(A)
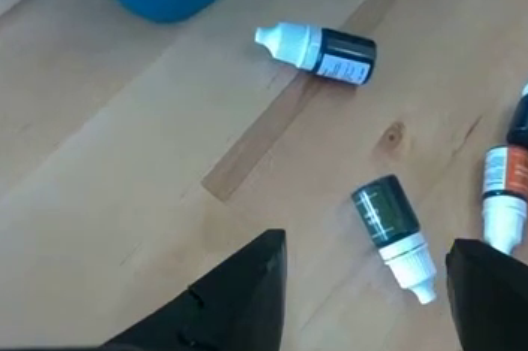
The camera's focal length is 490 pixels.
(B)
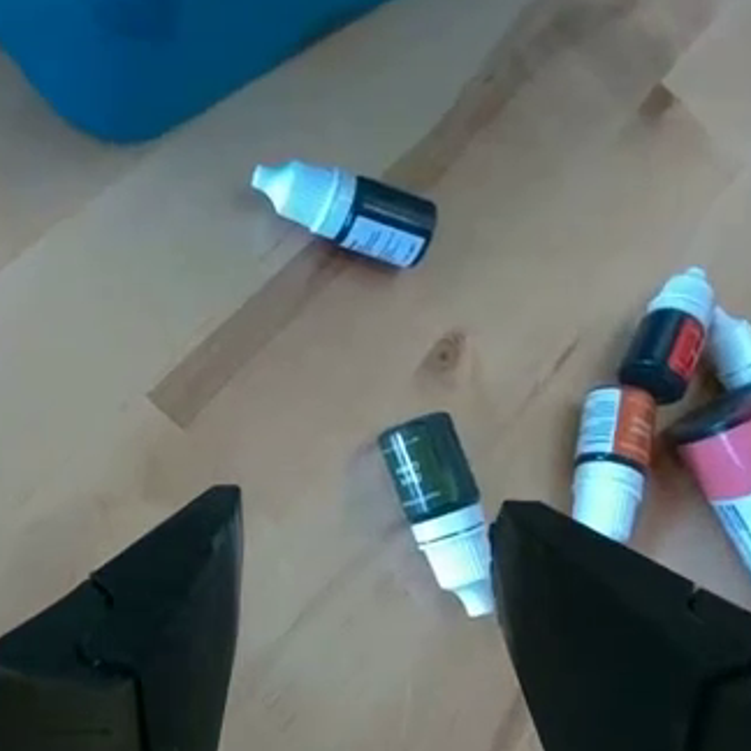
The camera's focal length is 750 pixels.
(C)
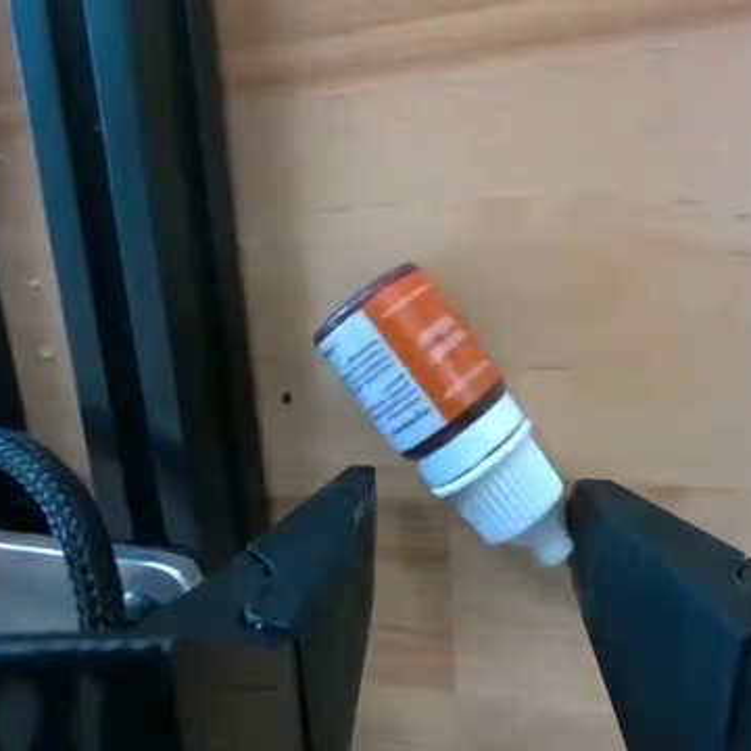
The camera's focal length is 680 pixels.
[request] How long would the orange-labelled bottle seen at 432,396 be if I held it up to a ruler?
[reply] roughly 5.2cm
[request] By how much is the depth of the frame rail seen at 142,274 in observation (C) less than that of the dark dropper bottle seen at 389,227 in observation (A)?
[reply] 7.2cm
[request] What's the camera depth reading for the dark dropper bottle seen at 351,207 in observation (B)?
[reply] roughly 19.0cm
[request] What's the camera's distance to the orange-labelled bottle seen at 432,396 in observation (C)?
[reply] roughly 9.3cm
